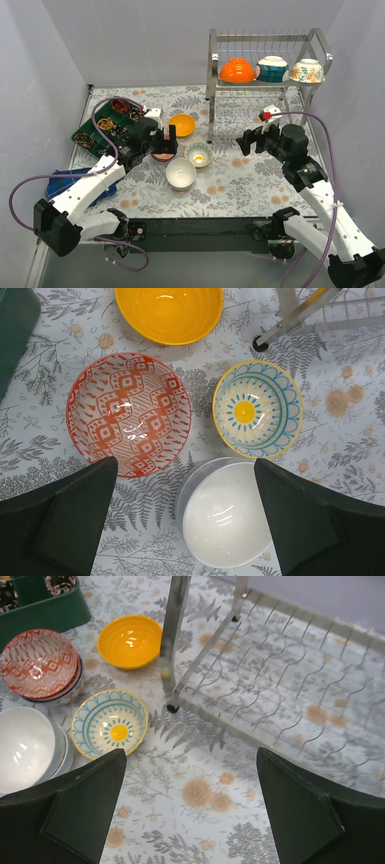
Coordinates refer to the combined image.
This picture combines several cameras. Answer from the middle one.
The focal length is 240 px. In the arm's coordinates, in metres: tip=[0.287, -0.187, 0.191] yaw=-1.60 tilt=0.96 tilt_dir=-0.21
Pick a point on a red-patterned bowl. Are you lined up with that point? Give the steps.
Red-patterned bowl: pixel (127, 414)
Going straight down, the gripper lands at: (162, 456)
Error right in the picture ≈ -0.036 m
Error up in the picture ≈ 0.046 m
Picture right, in the arm's axes = (cos(yaw), sin(yaw)) = (cos(-1.60), sin(-1.60)) = (-0.029, -1.000)
Picture up, in the arm's axes = (-sin(yaw), cos(yaw)) = (1.000, -0.029)
Move = error right × picture right + error up × picture up = -0.036 × (-0.029, -1.000) + 0.046 × (1.000, -0.029) = (0.047, 0.035) m
New position = tip + move = (0.287, -0.187) + (0.047, 0.035) = (0.334, -0.152) m
Length of the move = √(0.047² + 0.035²) = 0.059 m
Lined up (within 0.02 m)? 0.059 ≥ 0.02, so no
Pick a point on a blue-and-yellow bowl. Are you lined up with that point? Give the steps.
Blue-and-yellow bowl: pixel (258, 409)
Going straight down, the gripper lands at: (162, 456)
Error right in the picture ≈ 0.142 m
Error up in the picture ≈ 0.063 m
Picture right, in the arm's axes = (cos(yaw), sin(yaw)) = (cos(-1.60), sin(-1.60)) = (-0.029, -1.000)
Picture up, in the arm's axes = (-sin(yaw), cos(yaw)) = (1.000, -0.029)
Move = error right × picture right + error up × picture up = 0.142 × (-0.029, -1.000) + 0.063 × (1.000, -0.029) = (0.059, -0.144) m
New position = tip + move = (0.287, -0.187) + (0.059, -0.144) = (0.346, -0.331) m
Length of the move = √(0.059² + (-0.144)²) = 0.156 m
Lined up (within 0.02 m)? 0.156 ≥ 0.02, so no
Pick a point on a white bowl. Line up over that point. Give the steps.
White bowl: pixel (224, 511)
Going straight down, the gripper lands at: (162, 456)
Error right in the picture ≈ 0.083 m
Error up in the picture ≈ -0.072 m
Picture right, in the arm's axes = (cos(yaw), sin(yaw)) = (cos(-1.60), sin(-1.60)) = (-0.029, -1.000)
Picture up, in the arm's axes = (-sin(yaw), cos(yaw)) = (1.000, -0.029)
Move = error right × picture right + error up × picture up = 0.083 × (-0.029, -1.000) + (-0.072) × (1.000, -0.029) = (-0.074, -0.081) m
New position = tip + move = (0.287, -0.187) + (-0.074, -0.081) = (0.213, -0.268) m
Length of the move = √((-0.074)² + (-0.081)²) = 0.110 m
Lined up before the move (within 0.02 m)? 0.110 ≥ 0.02, so no
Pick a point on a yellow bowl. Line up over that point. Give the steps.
Yellow bowl: pixel (168, 312)
Going straight down, the gripper lands at: (162, 456)
Error right in the picture ≈ 0.013 m
Error up in the picture ≈ 0.185 m
Picture right, in the arm's axes = (cos(yaw), sin(yaw)) = (cos(-1.60), sin(-1.60)) = (-0.029, -1.000)
Picture up, in the arm's axes = (-sin(yaw), cos(yaw)) = (1.000, -0.029)
Move = error right × picture right + error up × picture up = 0.013 × (-0.029, -1.000) + 0.185 × (1.000, -0.029) = (0.185, -0.018) m
New position = tip + move = (0.287, -0.187) + (0.185, -0.018) = (0.472, -0.205) m
Length of the move = √(0.185² + (-0.018)²) = 0.186 m
Lined up before the move (within 0.02 m)? 0.186 ≥ 0.02, so no
